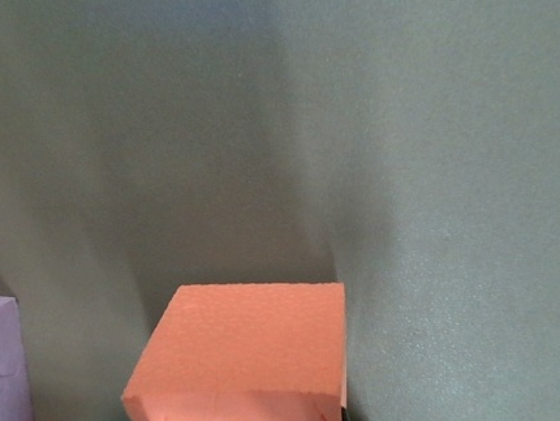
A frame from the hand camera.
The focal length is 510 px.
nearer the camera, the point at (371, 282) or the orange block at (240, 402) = orange block at (240, 402)
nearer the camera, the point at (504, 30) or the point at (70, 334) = point at (504, 30)
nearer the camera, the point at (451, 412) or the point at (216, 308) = point at (216, 308)
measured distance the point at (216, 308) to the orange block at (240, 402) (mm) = 38
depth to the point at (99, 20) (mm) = 176
